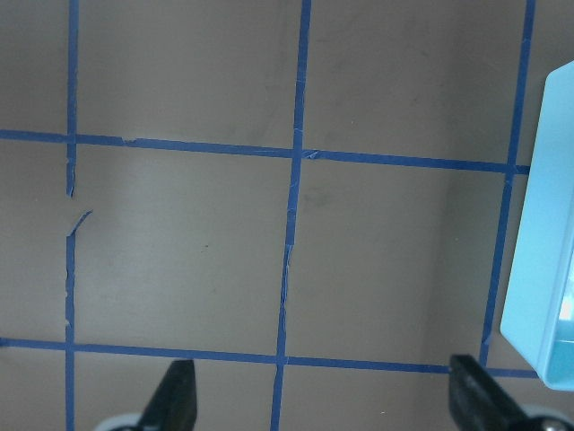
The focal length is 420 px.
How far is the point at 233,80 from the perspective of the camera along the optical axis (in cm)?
44.6

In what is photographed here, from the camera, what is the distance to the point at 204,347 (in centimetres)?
48.7

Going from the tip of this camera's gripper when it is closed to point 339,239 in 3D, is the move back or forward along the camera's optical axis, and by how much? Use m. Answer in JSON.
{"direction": "forward", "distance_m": 0.310}

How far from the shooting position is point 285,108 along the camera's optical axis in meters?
0.450

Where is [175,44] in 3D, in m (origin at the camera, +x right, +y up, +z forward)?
(-0.120, 0.181, 0.440)

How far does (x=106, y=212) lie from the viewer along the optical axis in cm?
46.5

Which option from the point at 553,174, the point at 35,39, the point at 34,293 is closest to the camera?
the point at 553,174

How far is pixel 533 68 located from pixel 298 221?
0.302 metres

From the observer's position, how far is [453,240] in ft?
1.548

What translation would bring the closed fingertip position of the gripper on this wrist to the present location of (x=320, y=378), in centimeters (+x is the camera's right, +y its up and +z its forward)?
(2.6, -13.5, 33.4)

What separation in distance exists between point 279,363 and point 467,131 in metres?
0.338

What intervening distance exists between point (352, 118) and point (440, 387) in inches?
13.08

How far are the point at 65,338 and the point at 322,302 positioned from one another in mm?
302

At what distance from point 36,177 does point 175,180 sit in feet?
0.504

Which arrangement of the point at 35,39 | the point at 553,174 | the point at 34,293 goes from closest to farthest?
the point at 553,174
the point at 35,39
the point at 34,293

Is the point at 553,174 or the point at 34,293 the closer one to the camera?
the point at 553,174

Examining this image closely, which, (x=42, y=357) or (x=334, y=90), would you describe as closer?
(x=334, y=90)

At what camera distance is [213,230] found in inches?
18.44

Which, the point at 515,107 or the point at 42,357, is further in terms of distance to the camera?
the point at 42,357

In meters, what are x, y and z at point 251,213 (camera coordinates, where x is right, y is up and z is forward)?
(-0.042, 0.003, 0.466)

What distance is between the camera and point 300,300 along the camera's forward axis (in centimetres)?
48.0

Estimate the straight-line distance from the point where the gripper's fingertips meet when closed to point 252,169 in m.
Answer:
0.322

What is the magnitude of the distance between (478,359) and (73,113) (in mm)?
538

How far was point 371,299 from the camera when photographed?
48.1cm

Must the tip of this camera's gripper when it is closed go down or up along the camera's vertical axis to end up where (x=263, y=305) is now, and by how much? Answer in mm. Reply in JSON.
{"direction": "down", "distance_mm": 46}

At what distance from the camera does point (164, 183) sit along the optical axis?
461mm

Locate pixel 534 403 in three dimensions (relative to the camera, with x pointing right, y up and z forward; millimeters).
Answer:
(296, -227, 500)
